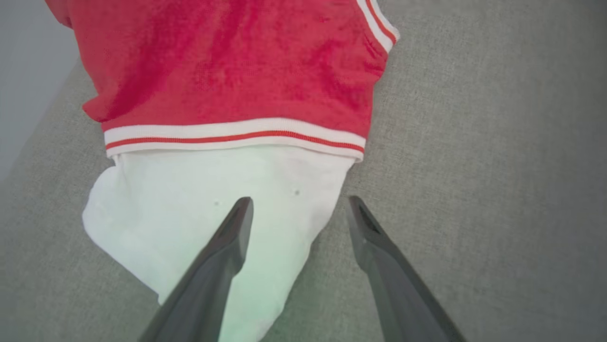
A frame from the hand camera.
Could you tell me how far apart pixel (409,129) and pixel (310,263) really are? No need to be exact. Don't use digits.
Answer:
one hundred twelve millimetres
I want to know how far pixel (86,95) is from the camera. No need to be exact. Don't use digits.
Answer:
two hundred three millimetres
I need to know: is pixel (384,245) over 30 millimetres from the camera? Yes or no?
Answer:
yes
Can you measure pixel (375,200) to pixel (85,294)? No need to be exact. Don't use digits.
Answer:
one hundred ninety-nine millimetres
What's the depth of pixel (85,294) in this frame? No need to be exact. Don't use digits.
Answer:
one hundred forty-five millimetres
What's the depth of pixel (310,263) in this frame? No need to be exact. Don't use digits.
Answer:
one hundred forty millimetres
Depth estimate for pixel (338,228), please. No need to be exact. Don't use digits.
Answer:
one hundred forty-four millimetres
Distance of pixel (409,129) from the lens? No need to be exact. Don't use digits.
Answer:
one hundred sixty-five millimetres
